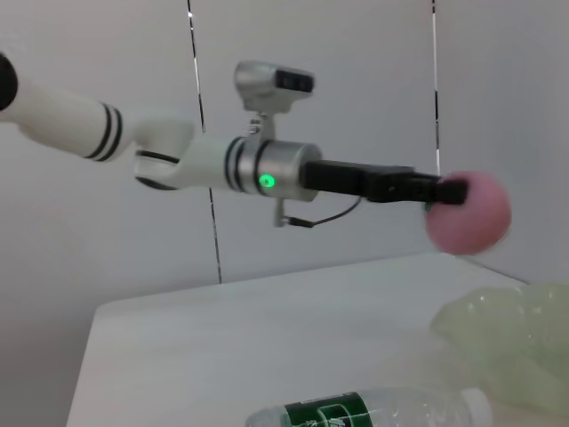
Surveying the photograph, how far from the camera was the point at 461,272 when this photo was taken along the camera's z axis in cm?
84.8

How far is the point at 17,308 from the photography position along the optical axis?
0.830 m

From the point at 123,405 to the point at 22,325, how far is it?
0.409 metres

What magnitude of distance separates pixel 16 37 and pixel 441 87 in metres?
0.659

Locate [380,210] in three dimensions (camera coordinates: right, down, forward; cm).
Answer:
(15.7, -0.8, 94.7)

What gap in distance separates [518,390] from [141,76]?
0.655 m

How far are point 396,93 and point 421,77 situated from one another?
0.052m

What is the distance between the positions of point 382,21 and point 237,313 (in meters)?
0.526

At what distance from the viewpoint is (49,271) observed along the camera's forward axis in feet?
2.732

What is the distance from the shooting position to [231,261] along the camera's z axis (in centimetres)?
90.8

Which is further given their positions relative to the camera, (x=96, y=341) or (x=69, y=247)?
(x=69, y=247)

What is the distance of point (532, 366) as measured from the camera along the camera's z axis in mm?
498

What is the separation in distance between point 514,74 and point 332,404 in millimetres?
563

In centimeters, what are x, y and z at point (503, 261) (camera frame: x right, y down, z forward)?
(32.0, 7.0, 81.5)

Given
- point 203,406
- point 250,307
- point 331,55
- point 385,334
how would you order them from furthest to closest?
point 331,55, point 250,307, point 385,334, point 203,406

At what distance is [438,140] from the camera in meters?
0.942

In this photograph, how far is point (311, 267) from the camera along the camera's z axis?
94.0 cm

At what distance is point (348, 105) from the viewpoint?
900 millimetres

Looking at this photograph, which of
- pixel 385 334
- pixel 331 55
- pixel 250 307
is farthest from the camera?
pixel 331 55

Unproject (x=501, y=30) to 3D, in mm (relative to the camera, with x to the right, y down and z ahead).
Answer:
(292, -255, 753)

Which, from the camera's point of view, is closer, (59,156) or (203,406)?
(203,406)

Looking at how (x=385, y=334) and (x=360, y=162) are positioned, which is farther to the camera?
(x=360, y=162)

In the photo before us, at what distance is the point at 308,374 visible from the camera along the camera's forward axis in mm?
547
